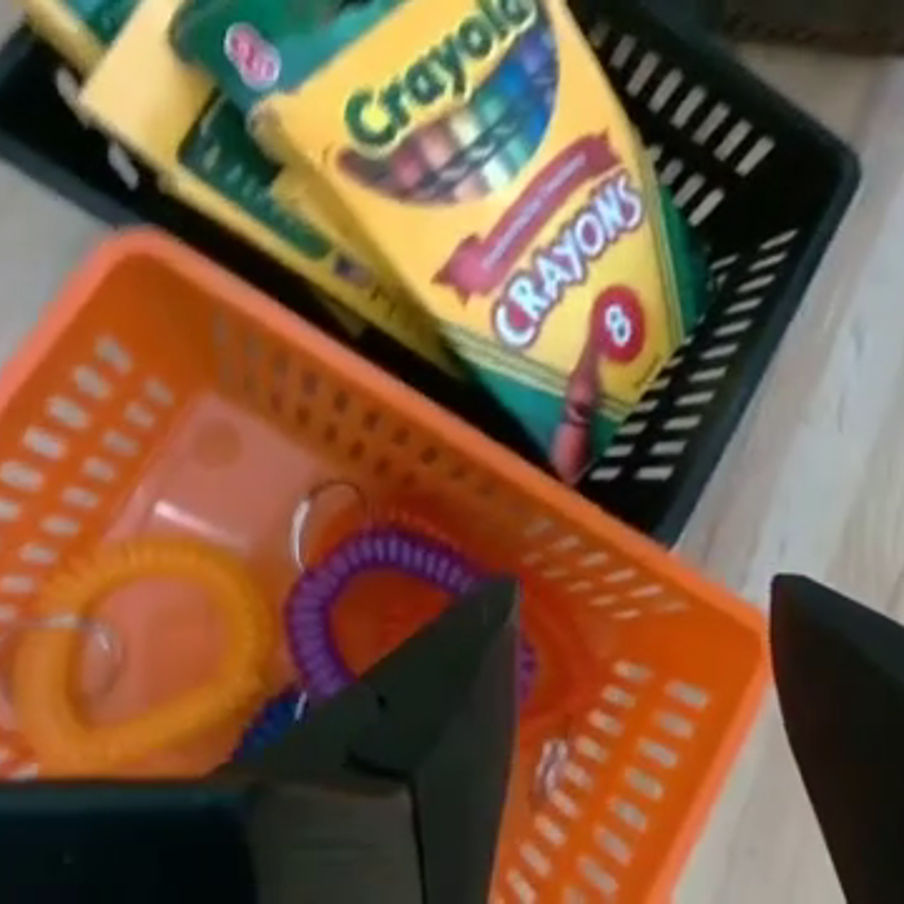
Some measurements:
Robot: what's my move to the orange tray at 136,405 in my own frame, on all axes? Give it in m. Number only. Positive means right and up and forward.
[-0.103, 0.007, 0.071]

